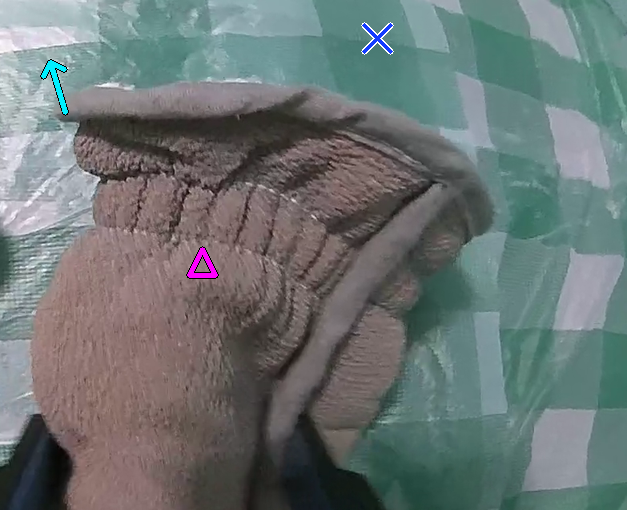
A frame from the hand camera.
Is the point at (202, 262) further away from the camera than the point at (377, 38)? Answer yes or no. No
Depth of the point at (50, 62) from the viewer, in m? Approx. 0.126 m
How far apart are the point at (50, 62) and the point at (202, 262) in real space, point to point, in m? Approx. 0.082 m
